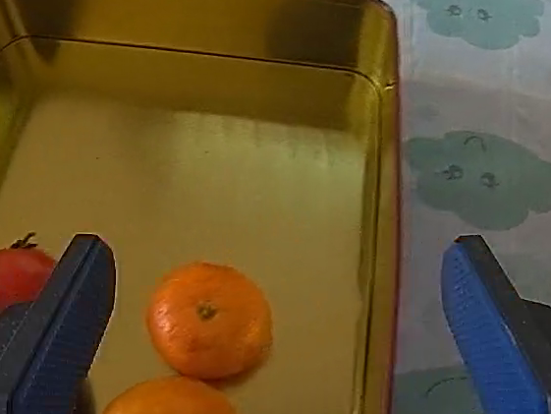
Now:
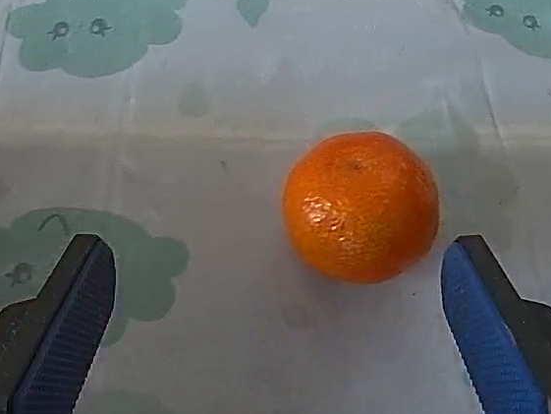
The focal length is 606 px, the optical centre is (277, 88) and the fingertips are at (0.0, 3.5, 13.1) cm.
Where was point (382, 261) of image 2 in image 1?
out of view
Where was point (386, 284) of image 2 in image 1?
out of view
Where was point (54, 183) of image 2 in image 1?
[470, 114]
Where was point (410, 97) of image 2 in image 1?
out of view
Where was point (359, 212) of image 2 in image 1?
out of view
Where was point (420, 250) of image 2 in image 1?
out of view
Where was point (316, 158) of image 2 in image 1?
out of view
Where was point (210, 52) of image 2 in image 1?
out of view
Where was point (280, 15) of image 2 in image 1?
out of view
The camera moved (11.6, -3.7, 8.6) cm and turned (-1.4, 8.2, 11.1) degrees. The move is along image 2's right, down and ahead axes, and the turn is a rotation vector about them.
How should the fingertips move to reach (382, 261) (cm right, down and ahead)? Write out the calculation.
Same point in image 1: out of view, so can't triangulate
Estimated depth ≈ 14.1 cm
Right of the camera ≈ 2.6 cm
Down from the camera ≈ 4.2 cm
Offset = (right, down, depth) - fingertips = (2.6, 4.2, 14.1) - (0.0, 3.5, 13.1) = (2.6, 0.7, 1.0) cm
Would closing now pinch that exact spot? maybe
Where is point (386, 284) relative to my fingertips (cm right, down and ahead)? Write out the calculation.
Same point in image 1: out of view, so can't triangulate
Estimated depth ≈ 16.0 cm
Right of the camera ≈ 3.0 cm
Down from the camera ≈ 5.4 cm
Offset = (right, down, depth) - fingertips = (3.0, 5.4, 16.0) - (0.0, 3.5, 13.1) = (3.0, 1.9, 2.9) cm
Would closing now pinch that exact spot? no
